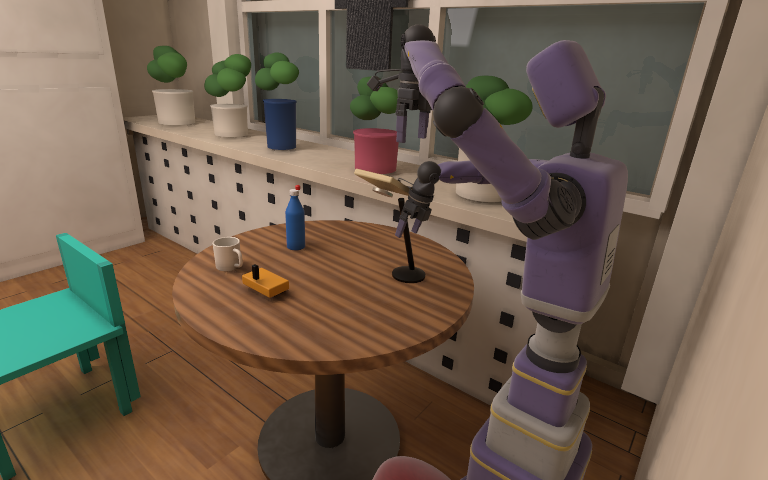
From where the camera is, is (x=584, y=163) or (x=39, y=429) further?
(x=39, y=429)

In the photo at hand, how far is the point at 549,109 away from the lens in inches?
34.26

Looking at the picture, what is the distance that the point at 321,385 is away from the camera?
162.2 cm

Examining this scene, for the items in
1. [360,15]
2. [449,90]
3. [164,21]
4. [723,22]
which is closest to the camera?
[449,90]

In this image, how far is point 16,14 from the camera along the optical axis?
99.61 inches

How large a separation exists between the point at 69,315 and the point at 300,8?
203.2 cm

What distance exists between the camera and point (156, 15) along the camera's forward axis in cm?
361.3

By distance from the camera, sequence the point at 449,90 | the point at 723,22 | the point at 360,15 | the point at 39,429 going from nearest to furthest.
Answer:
1. the point at 449,90
2. the point at 723,22
3. the point at 39,429
4. the point at 360,15

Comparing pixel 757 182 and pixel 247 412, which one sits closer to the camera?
pixel 757 182

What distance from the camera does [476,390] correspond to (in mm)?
2027

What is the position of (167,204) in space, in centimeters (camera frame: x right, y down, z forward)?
(-165.0, -27.1, 339.8)

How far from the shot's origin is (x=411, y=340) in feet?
3.764

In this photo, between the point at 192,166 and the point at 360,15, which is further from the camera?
the point at 192,166

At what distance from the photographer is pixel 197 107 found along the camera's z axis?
3.812 metres

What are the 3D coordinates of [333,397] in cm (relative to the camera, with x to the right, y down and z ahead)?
(-18.6, 57.9, 163.9)

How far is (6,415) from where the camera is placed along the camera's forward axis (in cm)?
183.1

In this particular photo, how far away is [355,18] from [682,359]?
2.128 meters

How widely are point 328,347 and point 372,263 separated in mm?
497

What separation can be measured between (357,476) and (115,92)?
9.563 ft

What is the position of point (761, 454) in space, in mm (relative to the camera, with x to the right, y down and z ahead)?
(182, 103, 215)

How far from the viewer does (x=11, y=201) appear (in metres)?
2.744

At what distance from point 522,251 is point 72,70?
295.2 centimetres

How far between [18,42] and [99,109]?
20.94 inches
